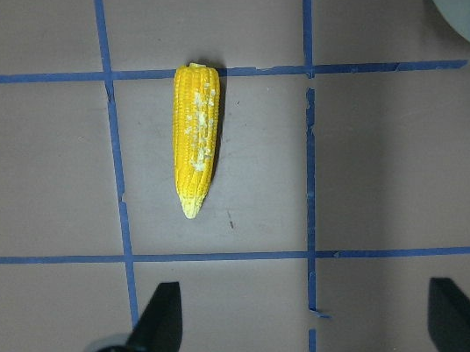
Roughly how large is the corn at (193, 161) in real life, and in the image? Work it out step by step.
Physical span ≈ 17.6 cm
Opposite edges: (192, 218), (197, 64)
Apparent span = √((197 - 192)² + (218 - 64)²) = 154 px
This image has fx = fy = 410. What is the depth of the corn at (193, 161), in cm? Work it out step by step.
Distance = focal length · physical span / apparent span = 410 · 17.6 / 154 = 46.9 cm
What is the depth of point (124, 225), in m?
0.518
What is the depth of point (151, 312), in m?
0.120
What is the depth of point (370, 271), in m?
0.530
